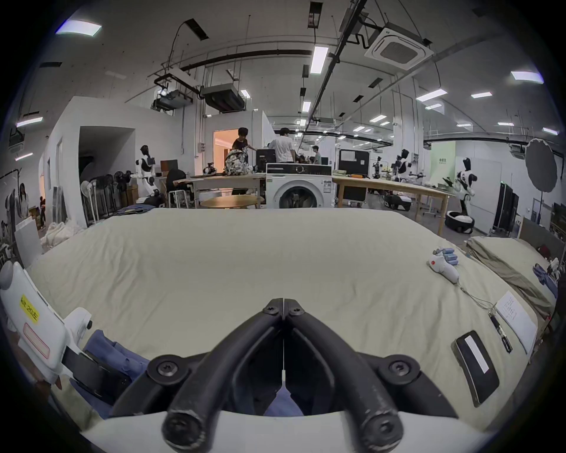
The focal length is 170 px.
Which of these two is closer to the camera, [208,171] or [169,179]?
[169,179]

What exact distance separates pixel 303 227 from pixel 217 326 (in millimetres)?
531

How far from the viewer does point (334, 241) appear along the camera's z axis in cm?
57.0

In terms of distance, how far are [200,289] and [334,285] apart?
300mm

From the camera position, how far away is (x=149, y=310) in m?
0.241

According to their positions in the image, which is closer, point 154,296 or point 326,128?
point 154,296

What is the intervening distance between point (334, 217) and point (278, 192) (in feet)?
2.453

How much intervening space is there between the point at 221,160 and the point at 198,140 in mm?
1307

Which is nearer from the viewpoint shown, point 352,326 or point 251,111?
point 352,326

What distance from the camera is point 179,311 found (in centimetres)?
25.8

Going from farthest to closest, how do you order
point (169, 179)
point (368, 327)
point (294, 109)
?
point (294, 109) → point (169, 179) → point (368, 327)

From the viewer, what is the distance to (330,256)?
0.479 m

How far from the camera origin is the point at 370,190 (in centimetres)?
577.5

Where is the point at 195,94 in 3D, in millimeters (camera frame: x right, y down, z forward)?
(-3168, -4776, 4248)

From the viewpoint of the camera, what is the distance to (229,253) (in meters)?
0.481

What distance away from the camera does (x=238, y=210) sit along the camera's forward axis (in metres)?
0.958

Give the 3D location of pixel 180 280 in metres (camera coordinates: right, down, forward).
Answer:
(-0.250, 0.130, 0.345)

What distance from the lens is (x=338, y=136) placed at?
23.161ft

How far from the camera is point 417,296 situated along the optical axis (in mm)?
281

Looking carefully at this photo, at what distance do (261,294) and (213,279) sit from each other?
126mm

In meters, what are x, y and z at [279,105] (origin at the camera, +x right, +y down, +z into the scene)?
(-0.194, -6.277, 7.235)

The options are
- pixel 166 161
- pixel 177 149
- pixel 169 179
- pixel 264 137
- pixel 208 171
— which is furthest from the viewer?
pixel 264 137

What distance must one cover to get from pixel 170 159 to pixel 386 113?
9170mm
